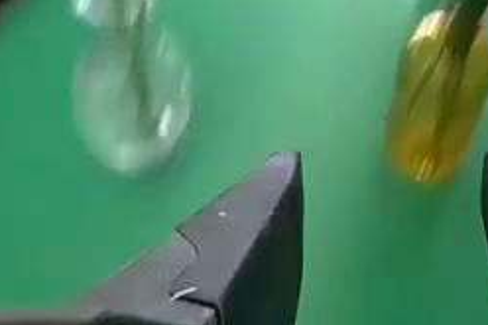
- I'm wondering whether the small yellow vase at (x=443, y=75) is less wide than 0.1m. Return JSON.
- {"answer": true}
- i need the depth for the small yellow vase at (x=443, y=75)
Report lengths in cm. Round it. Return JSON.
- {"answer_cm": 40}
